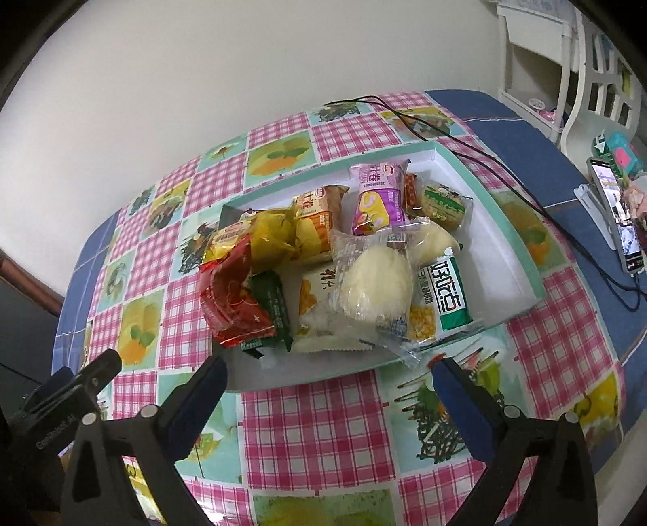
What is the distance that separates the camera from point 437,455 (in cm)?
13.9

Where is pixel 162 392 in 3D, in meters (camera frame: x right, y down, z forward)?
(-0.192, 0.125, 0.222)

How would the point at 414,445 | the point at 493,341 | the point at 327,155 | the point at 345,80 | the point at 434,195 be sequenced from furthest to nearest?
1. the point at 345,80
2. the point at 327,155
3. the point at 434,195
4. the point at 493,341
5. the point at 414,445

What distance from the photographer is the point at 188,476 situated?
16.4 centimetres

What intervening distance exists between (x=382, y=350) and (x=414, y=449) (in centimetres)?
8.6

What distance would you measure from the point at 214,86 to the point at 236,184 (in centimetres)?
25.7

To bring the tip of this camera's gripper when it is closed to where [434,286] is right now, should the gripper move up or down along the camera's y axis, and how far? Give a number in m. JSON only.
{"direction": "up", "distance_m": 0.035}

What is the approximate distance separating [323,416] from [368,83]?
574 millimetres

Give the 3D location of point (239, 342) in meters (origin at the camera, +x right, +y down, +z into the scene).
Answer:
(-0.073, 0.048, 0.193)

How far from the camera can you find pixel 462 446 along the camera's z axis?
0.448 ft

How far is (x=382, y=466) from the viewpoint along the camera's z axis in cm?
14.6

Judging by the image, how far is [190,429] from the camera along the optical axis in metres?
0.067

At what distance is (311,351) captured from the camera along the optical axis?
0.196 meters

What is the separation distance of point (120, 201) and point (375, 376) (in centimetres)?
77.0

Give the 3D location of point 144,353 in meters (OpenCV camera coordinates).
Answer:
(-0.243, 0.092, 0.255)

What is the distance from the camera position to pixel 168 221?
373mm

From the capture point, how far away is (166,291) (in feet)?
0.968

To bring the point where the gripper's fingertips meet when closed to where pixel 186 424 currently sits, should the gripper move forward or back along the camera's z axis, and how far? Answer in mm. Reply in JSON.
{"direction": "back", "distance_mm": 63}

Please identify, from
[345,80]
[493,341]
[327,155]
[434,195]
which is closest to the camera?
[493,341]

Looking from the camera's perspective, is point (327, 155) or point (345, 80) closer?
point (327, 155)

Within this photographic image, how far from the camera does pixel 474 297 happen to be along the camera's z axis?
0.634 feet

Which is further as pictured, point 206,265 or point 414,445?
point 206,265

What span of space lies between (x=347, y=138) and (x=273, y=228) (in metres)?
0.239

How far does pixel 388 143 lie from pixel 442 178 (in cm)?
10.7

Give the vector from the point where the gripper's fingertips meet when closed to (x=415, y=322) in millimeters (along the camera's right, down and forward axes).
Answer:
(63, -9, 45)

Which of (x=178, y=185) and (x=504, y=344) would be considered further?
(x=178, y=185)

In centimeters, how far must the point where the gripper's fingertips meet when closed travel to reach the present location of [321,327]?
7.1
